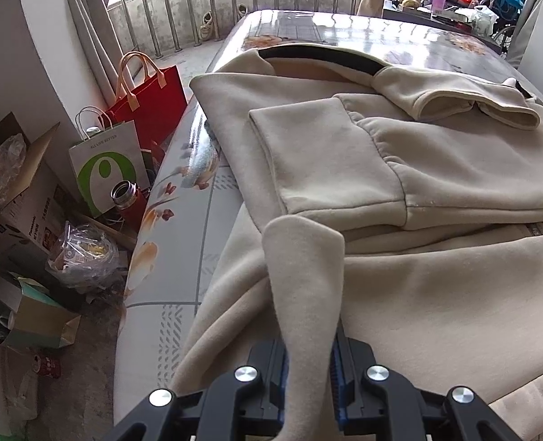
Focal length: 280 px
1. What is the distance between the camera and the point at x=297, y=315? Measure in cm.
Roughly 9.4 cm.
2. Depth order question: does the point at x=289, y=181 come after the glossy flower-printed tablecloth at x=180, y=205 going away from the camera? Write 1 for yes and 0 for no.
0
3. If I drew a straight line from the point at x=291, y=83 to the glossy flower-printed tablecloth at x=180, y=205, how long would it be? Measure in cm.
About 14.1 cm, straight-line.
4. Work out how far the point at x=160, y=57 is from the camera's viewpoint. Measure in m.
About 1.713 m from the camera.
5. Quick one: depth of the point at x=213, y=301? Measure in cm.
Roughly 12.2 cm from the viewpoint.
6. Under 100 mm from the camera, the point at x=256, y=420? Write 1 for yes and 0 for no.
1
